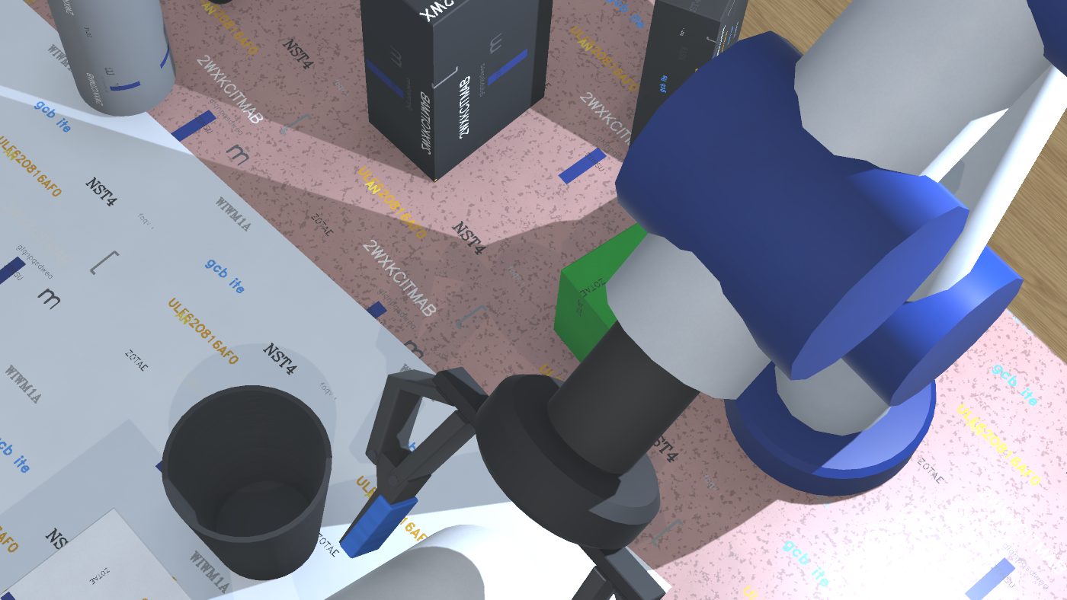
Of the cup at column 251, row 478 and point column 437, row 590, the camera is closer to point column 437, row 590.
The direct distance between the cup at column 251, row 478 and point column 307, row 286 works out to 5.1 inches.
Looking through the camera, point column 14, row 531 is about 36.4 inches away.
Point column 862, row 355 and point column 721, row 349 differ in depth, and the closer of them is point column 721, row 349.
